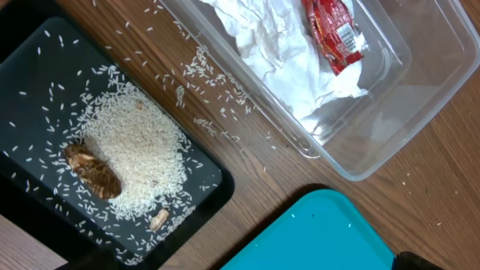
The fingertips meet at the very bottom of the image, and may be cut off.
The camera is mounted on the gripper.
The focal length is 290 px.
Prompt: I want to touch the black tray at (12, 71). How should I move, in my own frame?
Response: 0.240 metres to the left, 0.028 metres up, 0.220 metres forward.

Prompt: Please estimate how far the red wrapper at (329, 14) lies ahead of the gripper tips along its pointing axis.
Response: About 0.279 metres.

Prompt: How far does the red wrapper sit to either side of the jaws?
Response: 0.078 metres to the right.

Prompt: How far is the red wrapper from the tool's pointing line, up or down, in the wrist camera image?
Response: 0.078 metres up.

